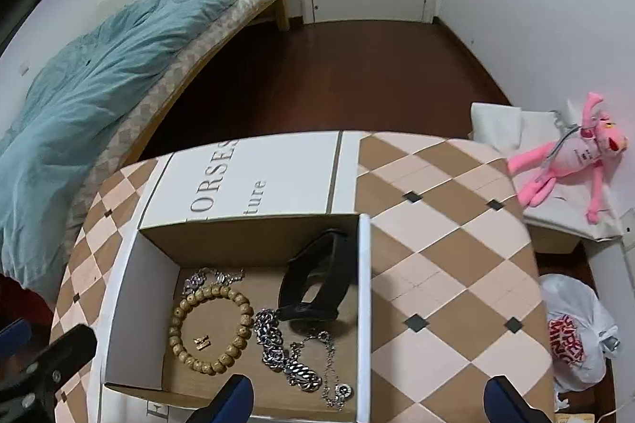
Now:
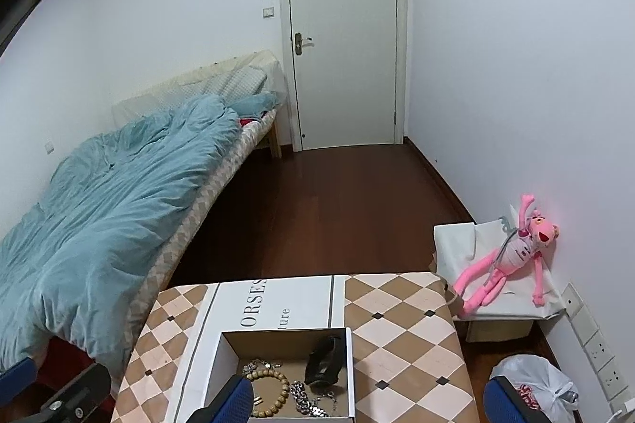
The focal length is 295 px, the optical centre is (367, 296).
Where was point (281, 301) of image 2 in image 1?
[256, 171]
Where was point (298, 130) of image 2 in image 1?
[310, 1]
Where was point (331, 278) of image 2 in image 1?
[337, 135]
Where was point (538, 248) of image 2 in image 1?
[601, 156]
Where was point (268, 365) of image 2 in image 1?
[222, 278]
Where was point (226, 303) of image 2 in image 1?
[176, 182]
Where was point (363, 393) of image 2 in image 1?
[383, 337]
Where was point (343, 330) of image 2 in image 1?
[353, 217]
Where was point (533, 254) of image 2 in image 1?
[594, 161]
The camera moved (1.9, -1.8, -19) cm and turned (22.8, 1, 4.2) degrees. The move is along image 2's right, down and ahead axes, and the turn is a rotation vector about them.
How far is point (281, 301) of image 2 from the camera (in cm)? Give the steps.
In image 1: (256, 171)
Lens distortion: too large to triangulate
Estimated depth ≈ 49.5 cm
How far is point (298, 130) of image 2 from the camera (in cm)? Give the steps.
In image 1: (310, 1)
Lens distortion: too large to triangulate
Estimated depth ≈ 210.3 cm
